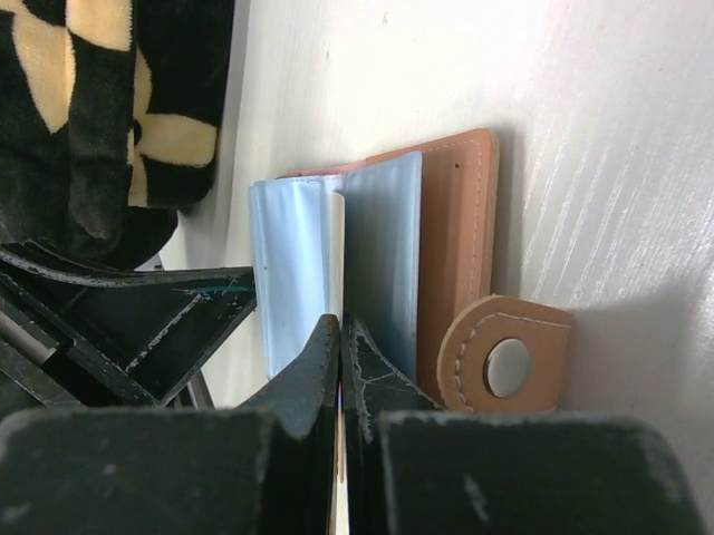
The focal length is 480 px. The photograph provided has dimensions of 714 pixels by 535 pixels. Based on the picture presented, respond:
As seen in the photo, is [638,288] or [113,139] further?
[113,139]

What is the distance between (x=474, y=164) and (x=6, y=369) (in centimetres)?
20.1

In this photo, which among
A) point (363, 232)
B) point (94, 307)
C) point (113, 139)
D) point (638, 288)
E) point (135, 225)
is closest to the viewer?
point (638, 288)

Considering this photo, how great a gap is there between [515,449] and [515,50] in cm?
10.3

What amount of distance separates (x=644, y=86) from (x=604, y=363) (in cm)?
5.1

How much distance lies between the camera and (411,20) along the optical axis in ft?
0.478

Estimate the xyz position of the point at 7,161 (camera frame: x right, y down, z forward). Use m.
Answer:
(-0.222, -0.068, 0.298)

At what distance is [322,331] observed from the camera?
0.407 feet

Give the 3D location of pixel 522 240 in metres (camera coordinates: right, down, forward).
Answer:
(0.038, -0.006, 0.111)

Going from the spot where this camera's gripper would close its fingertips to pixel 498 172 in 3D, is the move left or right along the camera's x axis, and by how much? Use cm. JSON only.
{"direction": "right", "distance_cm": 3.8}

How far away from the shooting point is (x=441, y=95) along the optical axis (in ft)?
0.440

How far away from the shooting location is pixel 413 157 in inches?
4.86

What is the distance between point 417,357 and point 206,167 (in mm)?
268

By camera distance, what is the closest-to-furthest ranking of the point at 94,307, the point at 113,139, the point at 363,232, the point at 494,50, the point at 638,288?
the point at 638,288
the point at 494,50
the point at 363,232
the point at 94,307
the point at 113,139

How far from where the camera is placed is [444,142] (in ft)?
0.407

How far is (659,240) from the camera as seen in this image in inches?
3.33

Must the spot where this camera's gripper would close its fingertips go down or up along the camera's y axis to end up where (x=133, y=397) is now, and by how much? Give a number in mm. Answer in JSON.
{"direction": "down", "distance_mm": 40}

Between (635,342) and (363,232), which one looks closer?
(635,342)

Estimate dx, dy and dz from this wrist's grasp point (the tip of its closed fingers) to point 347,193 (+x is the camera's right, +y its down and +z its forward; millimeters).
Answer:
(2, -42, 8)

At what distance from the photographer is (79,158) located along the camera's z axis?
29.5 cm

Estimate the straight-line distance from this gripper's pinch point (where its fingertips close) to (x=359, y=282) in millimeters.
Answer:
14

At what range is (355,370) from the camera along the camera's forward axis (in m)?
0.097

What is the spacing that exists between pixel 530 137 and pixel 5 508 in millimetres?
109

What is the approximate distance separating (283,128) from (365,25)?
0.082 meters

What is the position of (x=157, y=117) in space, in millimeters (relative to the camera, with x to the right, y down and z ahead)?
(-131, -98, 312)

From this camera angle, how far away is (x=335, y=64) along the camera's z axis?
0.190m

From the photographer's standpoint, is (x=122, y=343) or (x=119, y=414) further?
(x=122, y=343)
